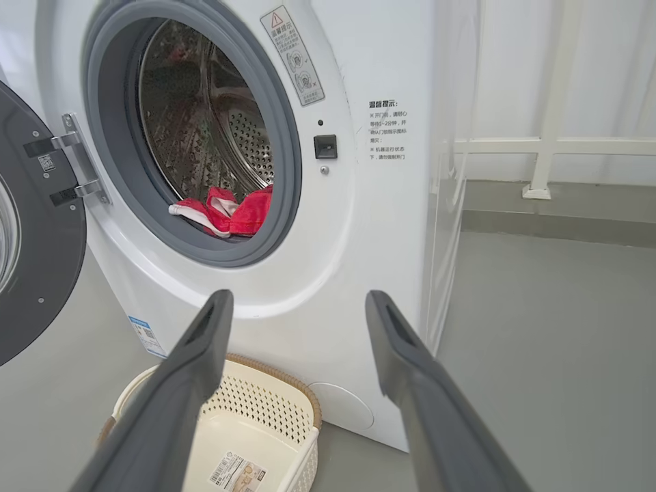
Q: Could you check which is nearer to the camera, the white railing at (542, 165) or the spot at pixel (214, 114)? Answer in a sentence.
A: When the white railing at (542, 165) and the spot at pixel (214, 114) are compared by distance to the camera, the closer is the spot at pixel (214, 114).
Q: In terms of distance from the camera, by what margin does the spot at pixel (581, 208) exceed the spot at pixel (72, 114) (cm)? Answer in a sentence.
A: From the camera, the spot at pixel (581, 208) is more distant than the spot at pixel (72, 114) by 50 centimeters.
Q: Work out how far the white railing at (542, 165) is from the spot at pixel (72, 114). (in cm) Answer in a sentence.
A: The estimated distance from the spot at pixel (72, 114) to the white railing at (542, 165) is 106 centimeters.
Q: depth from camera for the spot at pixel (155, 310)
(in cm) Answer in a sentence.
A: The spot at pixel (155, 310) appears at a camera distance of 59 centimeters.
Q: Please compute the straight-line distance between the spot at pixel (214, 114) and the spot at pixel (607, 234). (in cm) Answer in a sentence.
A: The straight-line distance between the spot at pixel (214, 114) and the spot at pixel (607, 234) is 96 centimeters.
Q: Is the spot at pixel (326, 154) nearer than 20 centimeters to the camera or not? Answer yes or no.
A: No
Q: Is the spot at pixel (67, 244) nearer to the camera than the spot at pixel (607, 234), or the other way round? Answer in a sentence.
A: Looking at the spot at pixel (607, 234) and the spot at pixel (67, 244), what sits nearer the lens is the spot at pixel (67, 244).
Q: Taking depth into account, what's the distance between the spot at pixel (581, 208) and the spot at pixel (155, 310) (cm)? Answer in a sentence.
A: The spot at pixel (581, 208) and the spot at pixel (155, 310) sit about 105 centimeters from each other.
